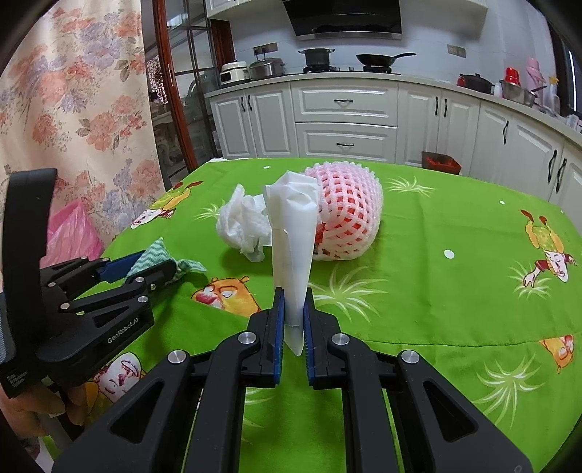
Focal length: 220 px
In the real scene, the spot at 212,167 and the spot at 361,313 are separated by 40.5 centimetres, point to point.
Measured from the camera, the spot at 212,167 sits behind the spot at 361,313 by 27.7 centimetres.
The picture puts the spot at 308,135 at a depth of 153.9 centimetres.
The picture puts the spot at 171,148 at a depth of 169.4 centimetres.
